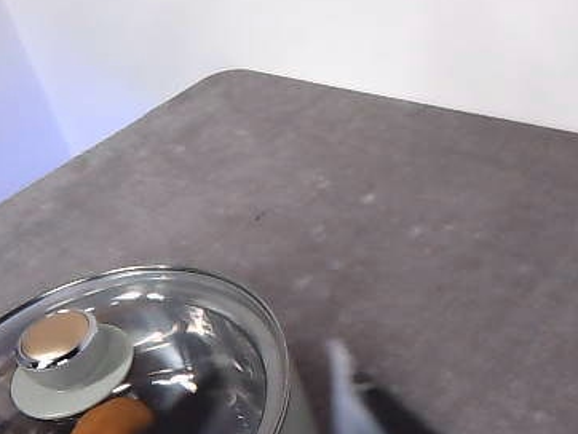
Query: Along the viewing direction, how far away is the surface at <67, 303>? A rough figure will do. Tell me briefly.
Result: The surface at <67, 303> lies at roughly 19 inches from the camera.
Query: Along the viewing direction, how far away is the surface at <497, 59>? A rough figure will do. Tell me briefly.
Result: The surface at <497, 59> lies at roughly 32 inches from the camera.
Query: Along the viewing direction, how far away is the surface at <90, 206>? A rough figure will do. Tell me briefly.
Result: The surface at <90, 206> lies at roughly 34 inches from the camera.
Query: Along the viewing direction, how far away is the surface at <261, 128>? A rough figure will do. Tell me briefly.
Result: The surface at <261, 128> lies at roughly 38 inches from the camera.
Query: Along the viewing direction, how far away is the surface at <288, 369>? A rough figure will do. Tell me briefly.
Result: The surface at <288, 369> lies at roughly 16 inches from the camera.
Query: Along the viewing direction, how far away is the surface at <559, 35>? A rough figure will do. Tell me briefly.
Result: The surface at <559, 35> lies at roughly 30 inches from the camera.
